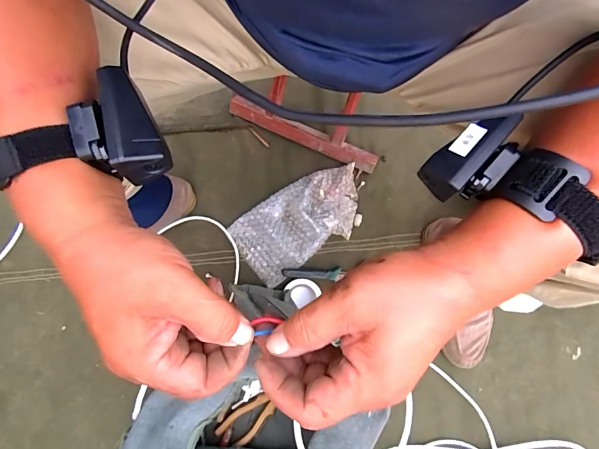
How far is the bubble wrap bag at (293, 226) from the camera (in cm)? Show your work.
Edge pixels: (243, 259), (355, 185)
True size ≈ 25.4 cm
Apparent size = √((355 - 243)² + (259 - 185)²) = 134 px
Focal length ≈ 380 px
Depth = focal length × true size / apparent size = 380 × 25.4 / 134 = 72.0 cm
